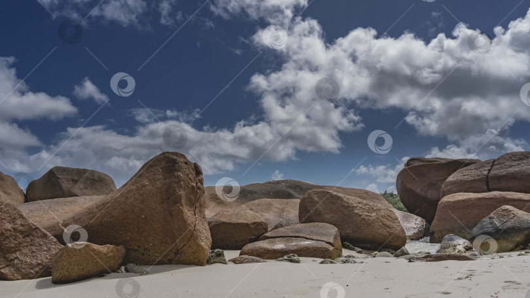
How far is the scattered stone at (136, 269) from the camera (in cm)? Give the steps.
Edge pixels: (124, 267), (148, 271)
Physical size ≈ 30.8 cm
Apparent size = √((148 - 124)² + (271 - 267)²) = 24 px
Focal length ≈ 380 px
Distance from the camera = focal length × physical size / apparent size = 380 × 30.8 / 24 = 487.7 cm
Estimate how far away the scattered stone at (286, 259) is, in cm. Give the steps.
Edge pixels: (276, 259), (301, 262)
Physical size ≈ 39.3 cm
Apparent size = √((301 - 276)² + (262 - 259)²) = 25 px
Distance from the camera = focal length × physical size / apparent size = 380 × 39.3 / 25 = 597.4 cm
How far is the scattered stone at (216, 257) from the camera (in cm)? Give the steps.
Edge pixels: (206, 261), (227, 261)
Physical size ≈ 31.4 cm
Apparent size = 227 - 206 = 21 px
Distance from the camera = focal length × physical size / apparent size = 380 × 31.4 / 21 = 568.2 cm
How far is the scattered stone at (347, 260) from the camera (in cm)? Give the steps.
Edge pixels: (335, 260), (355, 260)
Physical size ≈ 31.2 cm
Apparent size = 355 - 335 = 20 px
Distance from the camera = focal length × physical size / apparent size = 380 × 31.2 / 20 = 592.8 cm
